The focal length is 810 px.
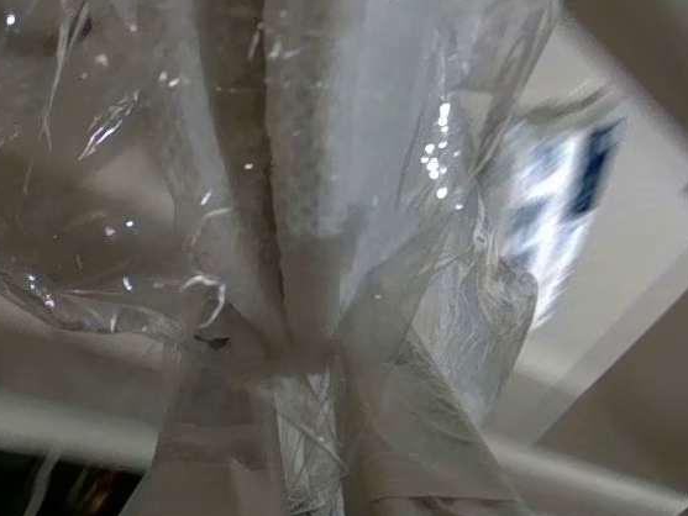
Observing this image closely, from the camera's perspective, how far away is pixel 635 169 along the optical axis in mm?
753

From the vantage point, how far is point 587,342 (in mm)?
867

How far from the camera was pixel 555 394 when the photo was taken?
86.4 cm

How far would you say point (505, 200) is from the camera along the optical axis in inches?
24.71

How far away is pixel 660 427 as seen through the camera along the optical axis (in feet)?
2.780

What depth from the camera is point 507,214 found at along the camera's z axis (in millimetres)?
634

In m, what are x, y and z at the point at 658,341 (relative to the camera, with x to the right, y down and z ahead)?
(0.319, 0.089, 0.877)

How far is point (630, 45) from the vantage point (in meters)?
0.658

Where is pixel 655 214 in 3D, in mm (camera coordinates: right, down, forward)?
(285, -38, 807)

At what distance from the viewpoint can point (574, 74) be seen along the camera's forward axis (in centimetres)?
64.6

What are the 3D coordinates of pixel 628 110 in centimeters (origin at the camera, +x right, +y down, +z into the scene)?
(22.4, -11.6, 70.2)

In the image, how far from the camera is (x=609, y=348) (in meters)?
0.894
